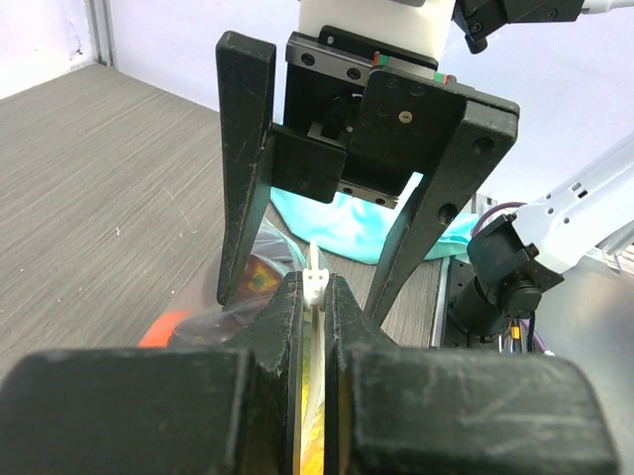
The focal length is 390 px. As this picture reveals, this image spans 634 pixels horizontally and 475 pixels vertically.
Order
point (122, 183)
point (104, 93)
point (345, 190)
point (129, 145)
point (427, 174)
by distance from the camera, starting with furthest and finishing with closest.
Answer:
point (104, 93)
point (129, 145)
point (122, 183)
point (345, 190)
point (427, 174)

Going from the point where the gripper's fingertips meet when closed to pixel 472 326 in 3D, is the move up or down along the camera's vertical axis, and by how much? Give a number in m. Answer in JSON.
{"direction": "down", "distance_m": 0.086}

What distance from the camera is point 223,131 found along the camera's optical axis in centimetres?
16.6

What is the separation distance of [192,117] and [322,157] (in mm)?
550

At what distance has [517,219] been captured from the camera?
391 millimetres

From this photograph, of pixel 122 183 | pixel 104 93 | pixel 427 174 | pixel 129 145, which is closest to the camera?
pixel 427 174

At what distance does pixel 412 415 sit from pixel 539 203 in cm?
40.9

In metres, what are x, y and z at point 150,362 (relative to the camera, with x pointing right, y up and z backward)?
(-0.015, -0.011, -0.034)

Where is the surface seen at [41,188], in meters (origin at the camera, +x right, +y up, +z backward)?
(-0.346, 0.064, -0.482)

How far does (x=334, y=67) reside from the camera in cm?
15.9

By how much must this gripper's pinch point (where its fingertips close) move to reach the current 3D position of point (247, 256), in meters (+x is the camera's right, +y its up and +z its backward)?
(-0.034, 0.008, -0.053)

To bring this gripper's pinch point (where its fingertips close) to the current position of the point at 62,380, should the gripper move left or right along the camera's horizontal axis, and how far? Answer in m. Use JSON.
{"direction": "left", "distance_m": 0.020}

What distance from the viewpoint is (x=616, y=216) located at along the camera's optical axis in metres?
0.338

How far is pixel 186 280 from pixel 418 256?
1.081 feet

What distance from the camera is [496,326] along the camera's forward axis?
44.6 cm

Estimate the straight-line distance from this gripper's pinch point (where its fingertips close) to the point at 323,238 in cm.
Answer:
37.8

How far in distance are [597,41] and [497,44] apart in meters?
0.124

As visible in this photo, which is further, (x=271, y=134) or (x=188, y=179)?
(x=188, y=179)

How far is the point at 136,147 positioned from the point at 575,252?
579mm

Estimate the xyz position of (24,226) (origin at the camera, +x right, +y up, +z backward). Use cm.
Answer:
(-33.3, 1.5, -43.7)

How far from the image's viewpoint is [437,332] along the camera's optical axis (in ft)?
1.553

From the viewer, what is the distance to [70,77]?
0.672 m

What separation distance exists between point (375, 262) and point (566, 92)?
0.385m

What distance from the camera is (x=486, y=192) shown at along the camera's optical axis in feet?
2.343

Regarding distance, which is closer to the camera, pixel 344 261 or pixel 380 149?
pixel 380 149

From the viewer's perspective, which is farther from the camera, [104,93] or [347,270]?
[104,93]

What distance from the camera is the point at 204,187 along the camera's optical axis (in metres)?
0.556
